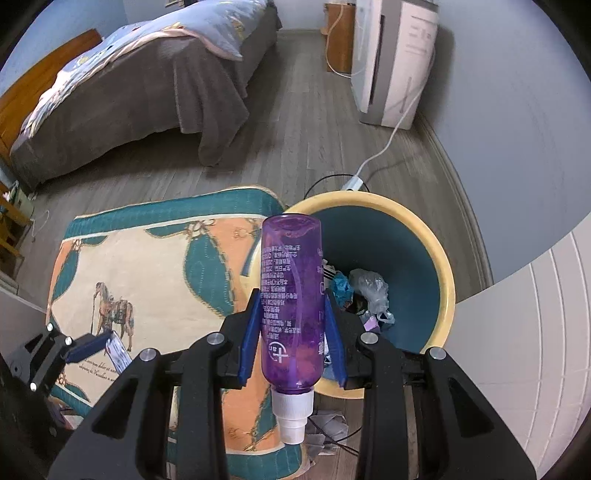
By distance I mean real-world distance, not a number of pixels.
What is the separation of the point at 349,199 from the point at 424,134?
75.3cm

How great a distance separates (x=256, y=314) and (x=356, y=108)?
1.073 m

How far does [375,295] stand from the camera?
1.273 feet

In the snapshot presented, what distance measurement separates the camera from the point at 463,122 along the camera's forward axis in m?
0.495

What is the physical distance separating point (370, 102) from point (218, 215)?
77.4cm

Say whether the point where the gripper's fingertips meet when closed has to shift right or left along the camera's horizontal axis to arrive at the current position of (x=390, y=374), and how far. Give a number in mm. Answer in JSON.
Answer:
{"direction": "right", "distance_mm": 30}

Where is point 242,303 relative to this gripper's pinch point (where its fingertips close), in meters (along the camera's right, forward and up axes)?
(-0.062, 0.136, -0.039)

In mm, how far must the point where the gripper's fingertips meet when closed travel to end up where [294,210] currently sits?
177

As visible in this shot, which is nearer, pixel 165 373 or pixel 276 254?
pixel 165 373

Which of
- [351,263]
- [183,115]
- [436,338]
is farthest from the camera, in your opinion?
[183,115]

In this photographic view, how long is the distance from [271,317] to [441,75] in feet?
3.138

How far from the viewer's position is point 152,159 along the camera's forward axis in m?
0.788

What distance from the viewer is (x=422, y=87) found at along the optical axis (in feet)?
2.002

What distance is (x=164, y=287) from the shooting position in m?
0.287

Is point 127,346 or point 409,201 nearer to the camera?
point 127,346

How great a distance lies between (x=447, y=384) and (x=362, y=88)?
3.149 ft

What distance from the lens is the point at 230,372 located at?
0.064 metres

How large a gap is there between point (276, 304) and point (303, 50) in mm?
2163

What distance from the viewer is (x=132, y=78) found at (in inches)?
17.90

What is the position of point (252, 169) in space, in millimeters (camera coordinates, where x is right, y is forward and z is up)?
(-132, 713, 238)

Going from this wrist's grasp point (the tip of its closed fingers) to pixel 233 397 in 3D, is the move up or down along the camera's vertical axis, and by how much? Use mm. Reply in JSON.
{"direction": "down", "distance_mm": 145}

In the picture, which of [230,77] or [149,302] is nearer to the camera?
[149,302]

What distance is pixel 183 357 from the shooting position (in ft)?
0.230

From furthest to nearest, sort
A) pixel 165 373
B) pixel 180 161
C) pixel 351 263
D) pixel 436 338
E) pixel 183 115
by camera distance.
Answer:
pixel 180 161, pixel 183 115, pixel 351 263, pixel 436 338, pixel 165 373

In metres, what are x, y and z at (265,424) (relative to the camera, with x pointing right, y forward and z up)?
(-0.031, 0.200, -0.212)

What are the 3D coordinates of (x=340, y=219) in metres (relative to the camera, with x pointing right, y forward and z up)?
(0.071, 0.325, 0.032)

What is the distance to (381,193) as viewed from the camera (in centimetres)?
64.4
